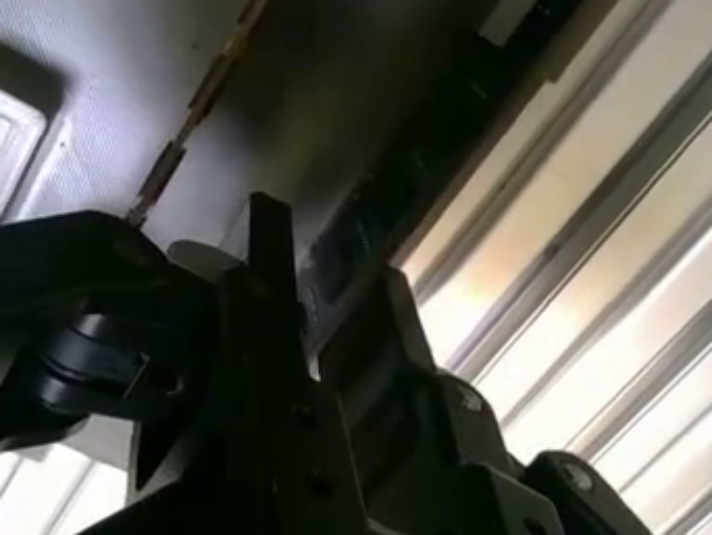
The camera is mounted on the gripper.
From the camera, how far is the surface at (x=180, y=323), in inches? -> 4.3in
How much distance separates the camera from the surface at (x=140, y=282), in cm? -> 10.5cm
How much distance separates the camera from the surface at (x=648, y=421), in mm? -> 202mm
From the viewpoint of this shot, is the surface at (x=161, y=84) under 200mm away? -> yes
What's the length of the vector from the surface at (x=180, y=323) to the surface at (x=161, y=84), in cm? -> 5.4cm
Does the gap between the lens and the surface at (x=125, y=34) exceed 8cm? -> yes
